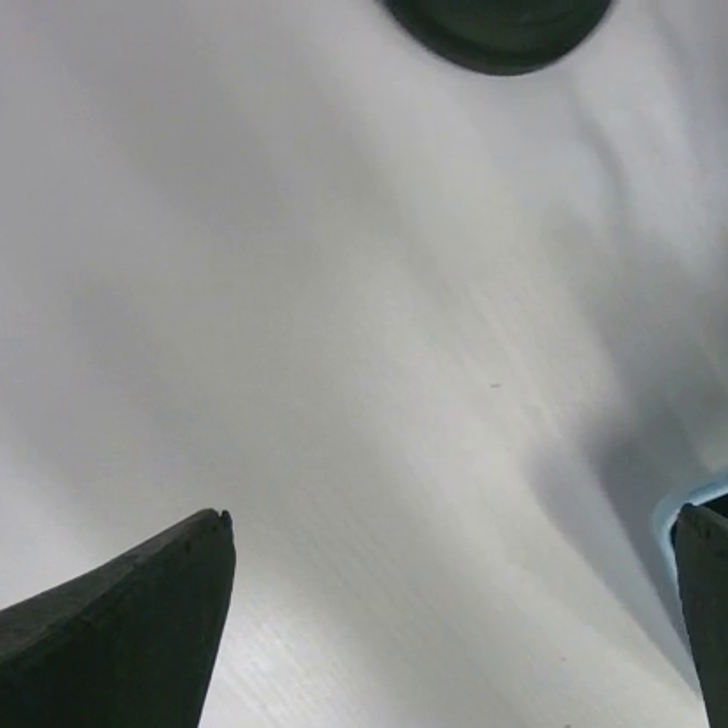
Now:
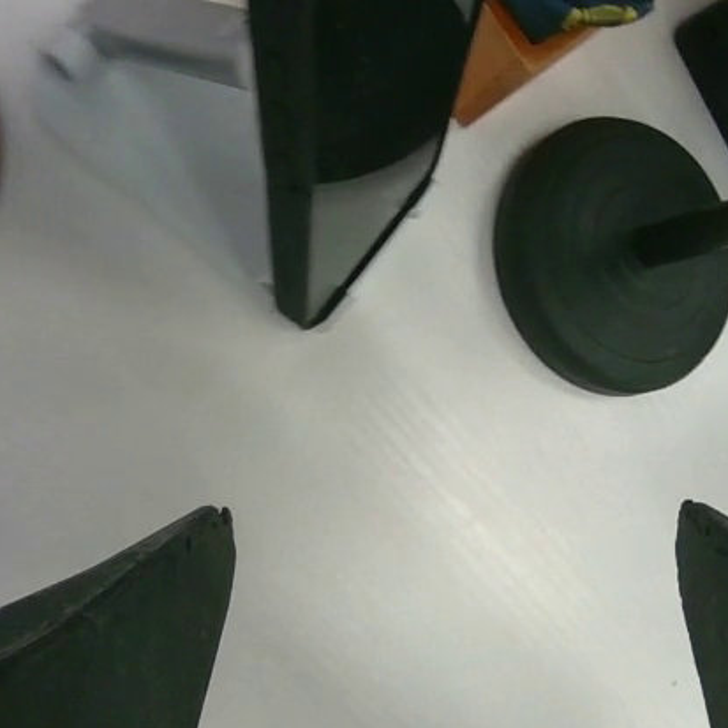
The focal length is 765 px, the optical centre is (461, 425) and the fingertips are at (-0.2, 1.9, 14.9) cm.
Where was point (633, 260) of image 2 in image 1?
out of view
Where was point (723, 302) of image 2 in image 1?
[602, 3]
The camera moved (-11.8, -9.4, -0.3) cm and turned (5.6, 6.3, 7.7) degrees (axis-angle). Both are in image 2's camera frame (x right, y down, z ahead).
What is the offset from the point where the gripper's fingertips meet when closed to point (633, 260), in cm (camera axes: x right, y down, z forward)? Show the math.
In image 1: out of view, so can't triangulate
Depth ≈ 29.6 cm
Right of the camera = (x - centre x) · depth / focal length = (633 - 461) · 29.6 / 765 = 6.7 cm
Down from the camera = (y - centre y) · depth / focal length = (260 - 425) · 29.6 / 765 = -6.4 cm
From the fingertips = (right, down, depth) - fingertips = (6.7, -6.4, 29.6) - (-0.2, 1.9, 14.9) = (6.9, -8.3, 14.7) cm
Would closing now pinch that exact spot? no
